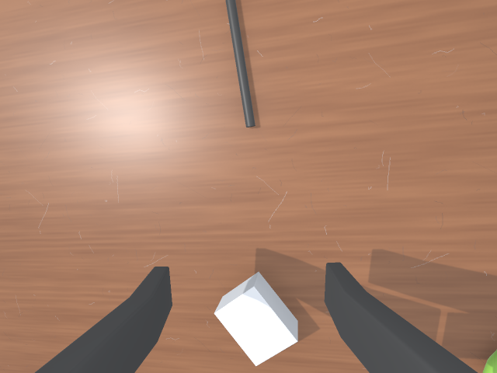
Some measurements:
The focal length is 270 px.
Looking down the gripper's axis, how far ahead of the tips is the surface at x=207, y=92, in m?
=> 0.053m
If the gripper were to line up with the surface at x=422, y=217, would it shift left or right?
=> right
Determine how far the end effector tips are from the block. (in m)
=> 0.040m
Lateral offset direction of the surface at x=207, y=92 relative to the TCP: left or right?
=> left
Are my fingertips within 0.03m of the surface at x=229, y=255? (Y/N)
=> N
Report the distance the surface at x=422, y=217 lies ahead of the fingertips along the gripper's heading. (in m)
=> 0.027m
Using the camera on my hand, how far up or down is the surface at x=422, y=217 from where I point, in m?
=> up by 0.020m
